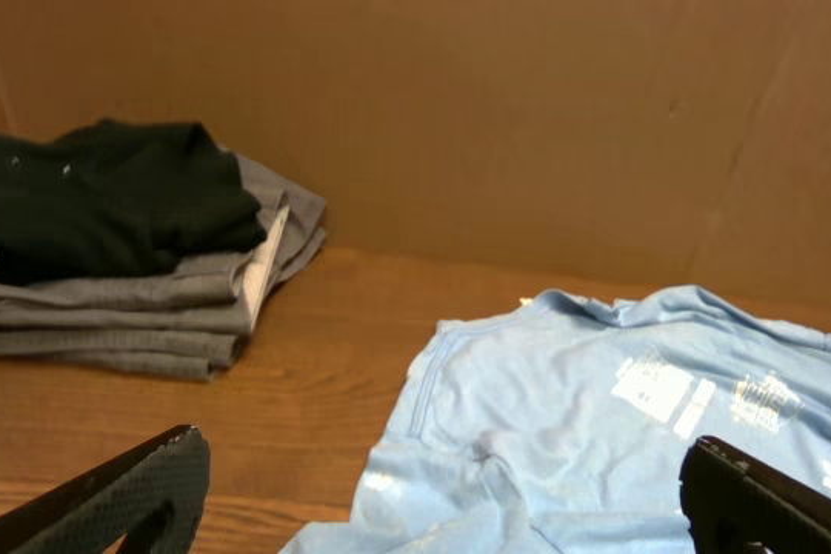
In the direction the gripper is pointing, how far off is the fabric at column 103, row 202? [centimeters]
Around 30.5 centimeters to go.
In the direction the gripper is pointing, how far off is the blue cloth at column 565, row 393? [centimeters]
Around 26.7 centimeters to go.
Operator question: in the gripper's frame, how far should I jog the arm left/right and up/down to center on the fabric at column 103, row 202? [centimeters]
Aligning the claw with the fabric at column 103, row 202 in gripper coordinates takes 27.2 centimeters to the left and 4.5 centimeters down.
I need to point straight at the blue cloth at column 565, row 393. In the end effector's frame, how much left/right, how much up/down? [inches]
You'd move 3.9 inches to the right and 7.9 inches down.
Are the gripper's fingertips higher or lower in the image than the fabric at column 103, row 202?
In the image, the gripper's fingertips appear lower than the fabric at column 103, row 202.
